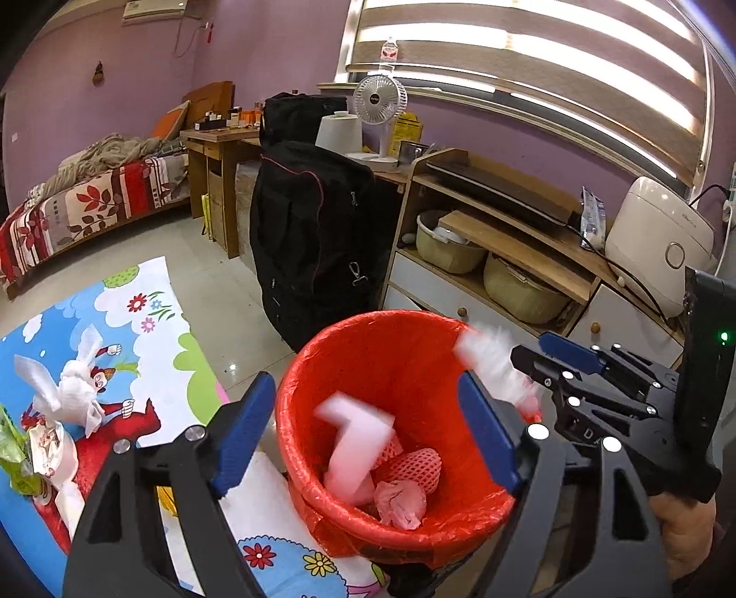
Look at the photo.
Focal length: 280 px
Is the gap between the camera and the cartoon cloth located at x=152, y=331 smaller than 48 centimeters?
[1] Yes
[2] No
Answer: 1
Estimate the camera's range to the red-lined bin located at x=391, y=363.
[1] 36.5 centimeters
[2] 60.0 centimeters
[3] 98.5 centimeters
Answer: 1
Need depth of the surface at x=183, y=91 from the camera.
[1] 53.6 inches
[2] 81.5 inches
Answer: 2
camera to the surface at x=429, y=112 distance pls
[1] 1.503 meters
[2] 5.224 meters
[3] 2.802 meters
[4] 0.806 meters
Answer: 4
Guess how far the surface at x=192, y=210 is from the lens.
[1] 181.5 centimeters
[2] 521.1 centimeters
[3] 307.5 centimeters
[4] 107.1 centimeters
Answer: 1
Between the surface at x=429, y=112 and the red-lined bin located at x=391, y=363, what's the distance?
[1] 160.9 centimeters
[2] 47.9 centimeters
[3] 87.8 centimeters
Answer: 3
